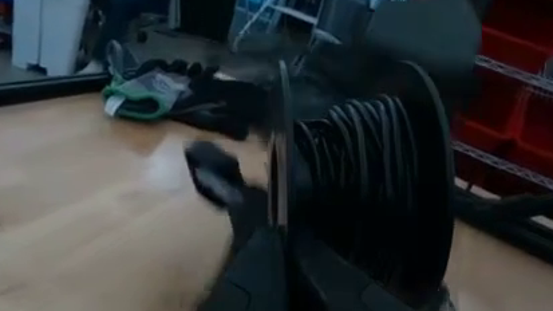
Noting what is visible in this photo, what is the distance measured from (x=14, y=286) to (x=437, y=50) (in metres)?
0.268

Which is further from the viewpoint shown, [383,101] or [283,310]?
[383,101]

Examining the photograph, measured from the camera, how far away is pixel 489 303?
403mm

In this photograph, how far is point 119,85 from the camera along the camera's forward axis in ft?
1.690

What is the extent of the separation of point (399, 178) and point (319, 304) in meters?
0.062

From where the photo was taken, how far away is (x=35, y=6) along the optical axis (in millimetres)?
2426

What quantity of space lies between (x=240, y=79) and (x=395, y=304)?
605 mm

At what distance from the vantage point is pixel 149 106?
50.0 cm

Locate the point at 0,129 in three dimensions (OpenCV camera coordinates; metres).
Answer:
(-0.257, -0.024, 0.387)

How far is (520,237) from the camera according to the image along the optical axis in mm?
542

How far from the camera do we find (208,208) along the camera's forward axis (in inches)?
15.19

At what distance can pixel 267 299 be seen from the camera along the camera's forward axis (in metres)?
0.067

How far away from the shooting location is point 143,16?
2917 millimetres

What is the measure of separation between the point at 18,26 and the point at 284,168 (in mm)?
2916

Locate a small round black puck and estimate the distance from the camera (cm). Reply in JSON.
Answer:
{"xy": [380, 195], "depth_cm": 12.5}

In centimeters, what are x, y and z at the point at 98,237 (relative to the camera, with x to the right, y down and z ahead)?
(-12.8, 5.9, 30.0)

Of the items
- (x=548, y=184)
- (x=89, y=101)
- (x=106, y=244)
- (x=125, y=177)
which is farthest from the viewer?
(x=548, y=184)

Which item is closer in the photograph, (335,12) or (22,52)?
(22,52)
